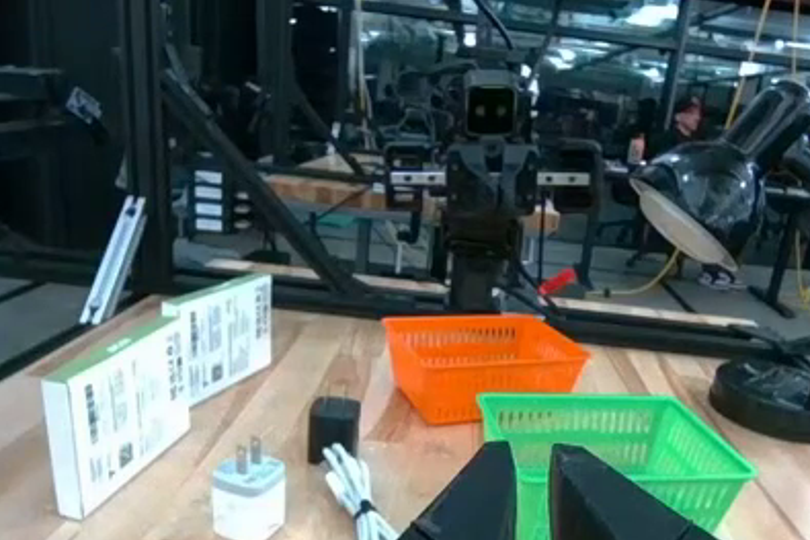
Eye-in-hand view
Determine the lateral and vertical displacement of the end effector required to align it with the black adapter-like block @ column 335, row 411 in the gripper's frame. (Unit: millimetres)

In the gripper's own frame, pointing the fingers straight at the black adapter-like block @ column 335, row 411 calls for a shift of 111 mm left and 134 mm down.

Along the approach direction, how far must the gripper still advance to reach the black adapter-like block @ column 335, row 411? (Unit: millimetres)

The along-axis distance from the fingertips to the black adapter-like block @ column 335, row 411 works out to 319 mm.

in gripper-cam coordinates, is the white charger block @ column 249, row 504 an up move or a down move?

For the jaws to point directly at the white charger block @ column 249, row 504, the camera frame direction is down.

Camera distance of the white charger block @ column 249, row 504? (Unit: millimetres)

The estimated depth of the white charger block @ column 249, row 504 from the camera is 363 mm.

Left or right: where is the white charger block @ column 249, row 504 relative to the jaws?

To reach the white charger block @ column 249, row 504, the hand has to go left.

